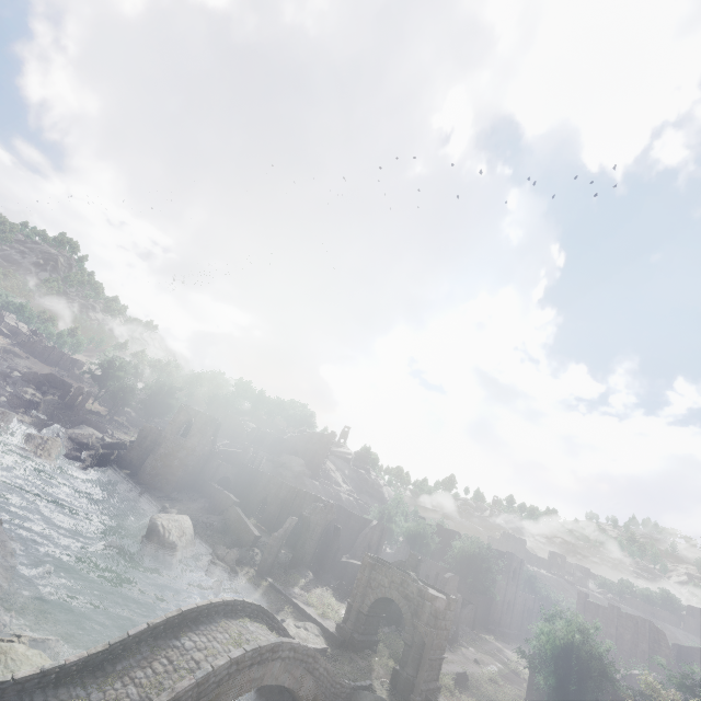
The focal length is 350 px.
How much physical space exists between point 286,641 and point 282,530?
21.2 meters

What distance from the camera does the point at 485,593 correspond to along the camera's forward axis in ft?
189

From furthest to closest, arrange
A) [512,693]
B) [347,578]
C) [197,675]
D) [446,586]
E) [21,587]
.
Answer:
1. [446,586]
2. [347,578]
3. [512,693]
4. [21,587]
5. [197,675]

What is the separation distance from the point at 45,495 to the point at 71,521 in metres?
5.31

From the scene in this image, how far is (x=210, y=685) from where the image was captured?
1336 centimetres

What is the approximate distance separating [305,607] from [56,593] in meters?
18.5

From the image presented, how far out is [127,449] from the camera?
5144 cm

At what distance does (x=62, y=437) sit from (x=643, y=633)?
92.2 metres

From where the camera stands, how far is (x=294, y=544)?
46500 millimetres

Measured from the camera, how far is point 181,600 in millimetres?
26906

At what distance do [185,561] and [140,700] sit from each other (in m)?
23.2

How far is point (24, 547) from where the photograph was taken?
23.7 metres

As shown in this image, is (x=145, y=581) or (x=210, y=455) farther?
(x=210, y=455)

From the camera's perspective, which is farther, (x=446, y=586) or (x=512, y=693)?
(x=446, y=586)

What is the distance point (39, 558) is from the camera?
2300 centimetres

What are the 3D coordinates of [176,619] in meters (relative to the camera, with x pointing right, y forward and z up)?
(-7.93, 16.02, -12.29)

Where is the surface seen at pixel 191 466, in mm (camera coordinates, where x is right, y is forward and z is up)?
(-22095, 48594, -16021)

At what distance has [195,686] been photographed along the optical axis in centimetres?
1288

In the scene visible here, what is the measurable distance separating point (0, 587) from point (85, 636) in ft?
16.5

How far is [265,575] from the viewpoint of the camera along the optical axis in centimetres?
3456

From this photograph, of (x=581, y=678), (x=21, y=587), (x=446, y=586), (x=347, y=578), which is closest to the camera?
(x=21, y=587)

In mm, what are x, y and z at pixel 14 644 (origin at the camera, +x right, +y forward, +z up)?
(-13185, 13766, -11550)

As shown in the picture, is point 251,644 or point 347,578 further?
point 347,578
